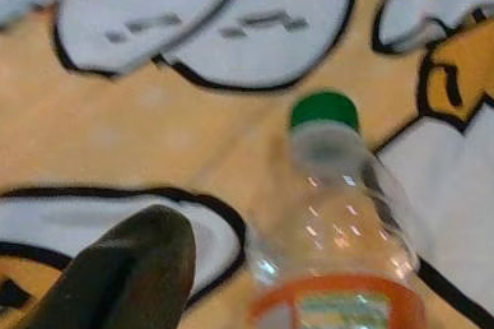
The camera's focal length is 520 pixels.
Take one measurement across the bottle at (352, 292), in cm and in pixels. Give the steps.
True span: about 4.5 cm
Endpoints: (255, 293), (417, 292)
Span in the image = sqrt((417 - 255)^2 + (293 - 292)^2) = 162 px
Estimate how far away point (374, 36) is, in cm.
25.8
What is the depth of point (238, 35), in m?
0.266
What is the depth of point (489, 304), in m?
0.167
